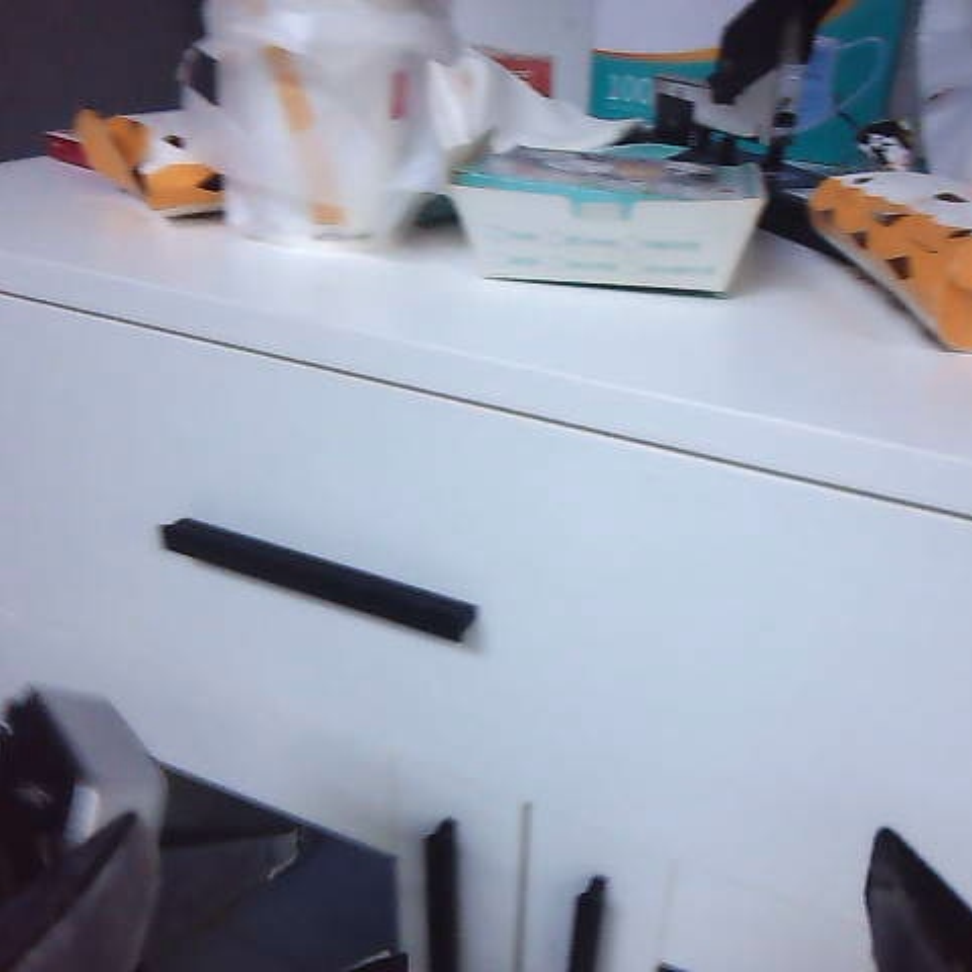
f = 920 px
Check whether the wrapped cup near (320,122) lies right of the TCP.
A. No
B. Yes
A. No
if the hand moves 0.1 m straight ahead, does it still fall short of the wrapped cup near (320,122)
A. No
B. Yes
B. Yes
